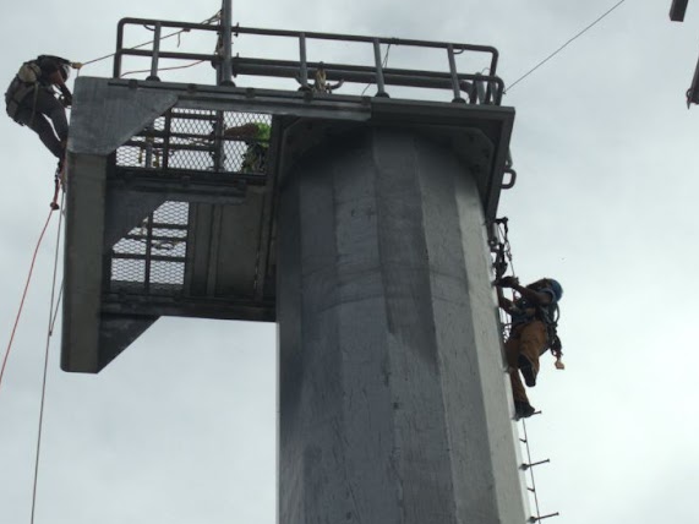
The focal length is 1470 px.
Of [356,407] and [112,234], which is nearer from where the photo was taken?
[356,407]

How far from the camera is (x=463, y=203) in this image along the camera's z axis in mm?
16782

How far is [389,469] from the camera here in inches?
535

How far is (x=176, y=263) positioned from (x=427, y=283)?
14.2ft

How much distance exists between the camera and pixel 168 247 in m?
18.2

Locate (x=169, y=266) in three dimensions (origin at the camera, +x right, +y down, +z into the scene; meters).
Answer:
(-2.25, 0.06, 18.41)

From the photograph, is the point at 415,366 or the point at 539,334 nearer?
the point at 415,366

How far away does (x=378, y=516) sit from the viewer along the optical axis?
43.6 ft

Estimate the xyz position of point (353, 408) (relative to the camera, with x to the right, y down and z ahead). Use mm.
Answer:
(34, 1407, 14106)

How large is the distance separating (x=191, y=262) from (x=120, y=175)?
1.78 meters

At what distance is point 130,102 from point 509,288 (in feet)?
17.1

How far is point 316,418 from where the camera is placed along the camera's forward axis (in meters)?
14.3

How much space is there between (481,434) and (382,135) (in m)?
4.13

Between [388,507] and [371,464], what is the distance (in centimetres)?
51

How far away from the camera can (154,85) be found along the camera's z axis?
1658cm

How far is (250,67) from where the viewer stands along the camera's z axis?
17297mm

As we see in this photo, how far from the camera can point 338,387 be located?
47.1 feet

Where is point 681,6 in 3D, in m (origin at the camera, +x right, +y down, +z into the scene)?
(2.85, -2.19, 12.78)

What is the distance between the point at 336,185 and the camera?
53.9 ft

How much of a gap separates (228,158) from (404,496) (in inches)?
224
